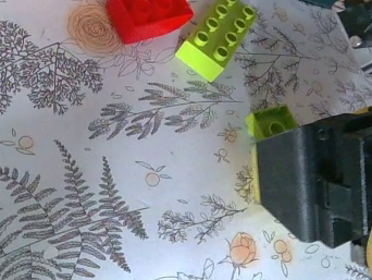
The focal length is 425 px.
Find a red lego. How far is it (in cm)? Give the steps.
Position in the image: (150, 9)
Edge pixels: (109, 19), (186, 0)
Span in pixels = sqrt((186 - 109)^2 + (19 - 0)^2) = 79 px
Real span ≈ 5.3 cm
Distance from the camera = focal length * real span / span in pixels = 425 * 5.3 / 79 = 28.5 cm
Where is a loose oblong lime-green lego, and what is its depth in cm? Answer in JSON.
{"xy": [217, 36], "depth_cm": 28.6}
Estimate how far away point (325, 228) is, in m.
0.205
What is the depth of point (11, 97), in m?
0.236
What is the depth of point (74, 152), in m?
0.234
